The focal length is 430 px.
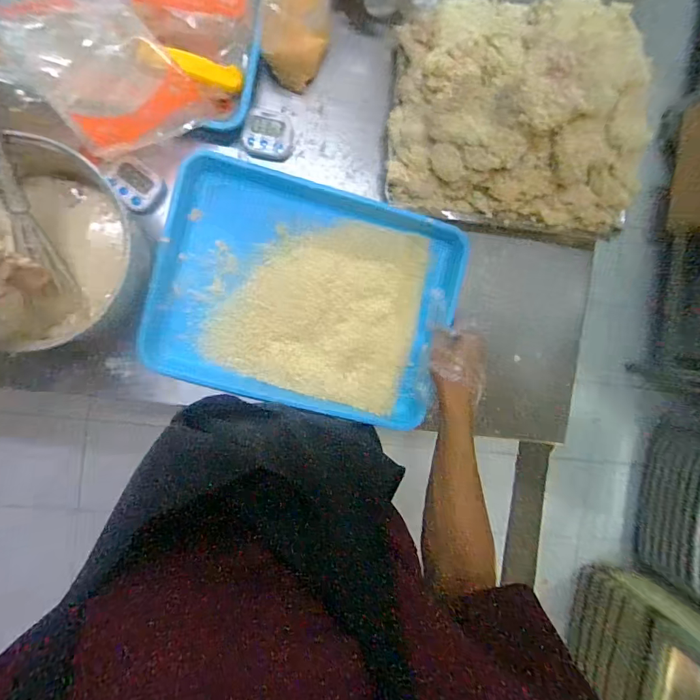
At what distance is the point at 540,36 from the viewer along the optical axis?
48.5cm

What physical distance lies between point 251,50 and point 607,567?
188.0cm

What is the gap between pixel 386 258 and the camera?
62.5 centimetres

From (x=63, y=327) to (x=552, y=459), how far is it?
174.2 cm

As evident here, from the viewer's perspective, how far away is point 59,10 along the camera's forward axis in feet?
1.630

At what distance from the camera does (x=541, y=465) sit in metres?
1.707

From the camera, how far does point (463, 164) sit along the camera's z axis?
56.5cm

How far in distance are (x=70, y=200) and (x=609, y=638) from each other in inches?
76.08

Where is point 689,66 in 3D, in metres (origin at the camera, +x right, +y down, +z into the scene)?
(1.161, -0.971, 1.456)

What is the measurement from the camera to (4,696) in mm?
515

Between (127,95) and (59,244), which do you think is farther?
(59,244)

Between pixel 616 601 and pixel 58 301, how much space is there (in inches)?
72.44

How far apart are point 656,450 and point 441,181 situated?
142.9cm

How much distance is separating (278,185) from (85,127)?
233 millimetres

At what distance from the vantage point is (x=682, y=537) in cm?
141.0

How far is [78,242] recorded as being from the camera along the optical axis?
0.583 meters

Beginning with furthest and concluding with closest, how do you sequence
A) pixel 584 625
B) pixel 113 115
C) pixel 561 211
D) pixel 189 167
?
pixel 584 625
pixel 561 211
pixel 189 167
pixel 113 115

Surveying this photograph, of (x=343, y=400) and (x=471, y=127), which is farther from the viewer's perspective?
(x=343, y=400)

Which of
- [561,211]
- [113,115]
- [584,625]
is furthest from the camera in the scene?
[584,625]

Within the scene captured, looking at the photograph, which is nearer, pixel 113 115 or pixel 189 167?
pixel 113 115

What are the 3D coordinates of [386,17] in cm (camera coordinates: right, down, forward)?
(4.9, -44.7, 57.2)

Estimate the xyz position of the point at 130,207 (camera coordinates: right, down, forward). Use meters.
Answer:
(-0.296, -0.192, 0.574)

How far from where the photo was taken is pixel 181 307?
600 mm
